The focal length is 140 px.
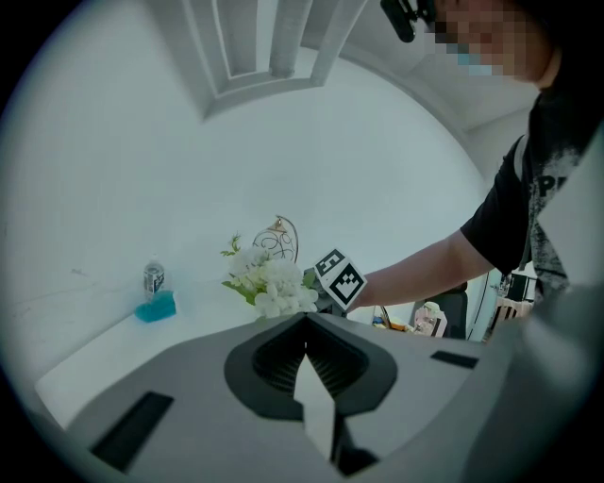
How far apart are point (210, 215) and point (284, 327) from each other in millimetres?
568

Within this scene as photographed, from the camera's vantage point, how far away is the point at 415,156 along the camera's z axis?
0.69 m

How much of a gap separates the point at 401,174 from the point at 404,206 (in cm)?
18.3

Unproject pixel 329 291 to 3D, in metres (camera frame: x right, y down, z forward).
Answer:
(0.042, 0.077, 0.214)

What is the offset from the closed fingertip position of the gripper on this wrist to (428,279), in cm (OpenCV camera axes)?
(24.5, 2.1, 11.7)

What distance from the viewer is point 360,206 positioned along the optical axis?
0.62m

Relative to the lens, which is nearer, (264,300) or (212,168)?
(264,300)

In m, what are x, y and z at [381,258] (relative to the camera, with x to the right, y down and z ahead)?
(0.395, 0.082, 0.658)

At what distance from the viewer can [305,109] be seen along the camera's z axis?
55.3 cm

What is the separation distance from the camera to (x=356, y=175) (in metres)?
0.61

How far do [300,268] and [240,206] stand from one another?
345 mm

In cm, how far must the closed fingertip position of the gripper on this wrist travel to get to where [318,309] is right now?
13.8

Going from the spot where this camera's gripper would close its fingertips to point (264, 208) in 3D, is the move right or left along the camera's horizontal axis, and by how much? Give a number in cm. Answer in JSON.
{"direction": "left", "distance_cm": 15.7}

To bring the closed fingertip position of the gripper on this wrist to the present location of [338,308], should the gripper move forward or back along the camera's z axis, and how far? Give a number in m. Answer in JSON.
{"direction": "forward", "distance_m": 0.116}

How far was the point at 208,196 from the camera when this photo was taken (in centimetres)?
49.3

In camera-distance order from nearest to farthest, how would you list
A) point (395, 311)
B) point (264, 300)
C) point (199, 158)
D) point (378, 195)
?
point (264, 300) < point (199, 158) < point (378, 195) < point (395, 311)

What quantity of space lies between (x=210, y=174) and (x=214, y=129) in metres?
0.23

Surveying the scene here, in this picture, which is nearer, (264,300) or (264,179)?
(264,300)

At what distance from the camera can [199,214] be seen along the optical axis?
48.9 centimetres

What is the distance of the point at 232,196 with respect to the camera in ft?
1.68

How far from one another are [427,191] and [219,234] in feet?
3.86

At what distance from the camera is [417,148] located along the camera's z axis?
701 millimetres

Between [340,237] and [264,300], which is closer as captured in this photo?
[264,300]

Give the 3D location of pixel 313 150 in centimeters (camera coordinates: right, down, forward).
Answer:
(4.9, -41.2, 56.9)

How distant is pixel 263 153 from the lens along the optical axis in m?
0.53

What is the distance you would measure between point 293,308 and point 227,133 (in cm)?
72.4

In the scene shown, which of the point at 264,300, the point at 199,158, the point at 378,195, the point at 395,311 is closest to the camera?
the point at 264,300
